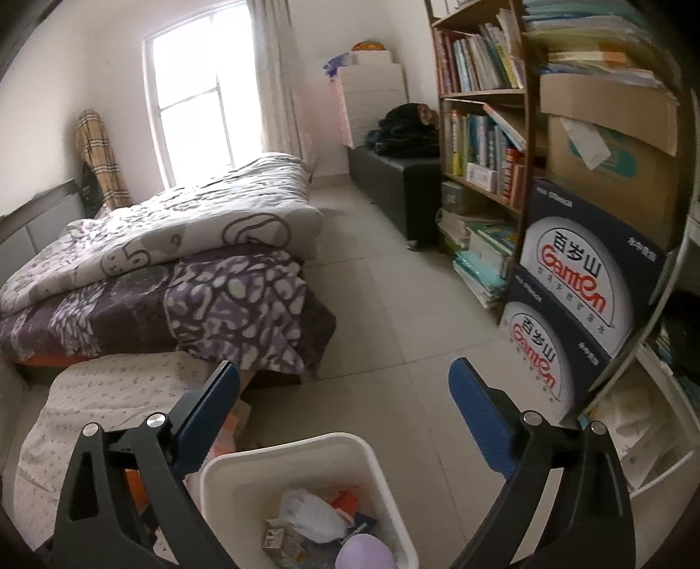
Which lies at the greater depth: the surface at (464, 438) or the surface at (517, 416)?
The surface at (464, 438)
how far between the surface at (517, 416) and the surface at (523, 231)
65.9 cm
Distance from camera: which is greater, the surface at (418, 510) or the surface at (412, 136)?
The surface at (412, 136)
Distance, the surface at (412, 136) to the surface at (418, 510)?
140.9 cm
